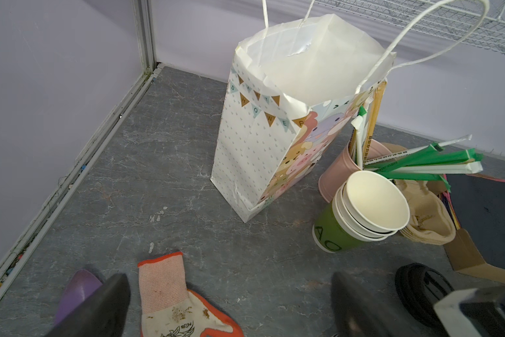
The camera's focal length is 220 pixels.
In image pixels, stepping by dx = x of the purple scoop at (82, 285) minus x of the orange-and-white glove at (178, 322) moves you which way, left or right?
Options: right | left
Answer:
left
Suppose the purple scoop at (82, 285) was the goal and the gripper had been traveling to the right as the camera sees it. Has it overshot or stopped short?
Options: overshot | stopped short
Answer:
overshot
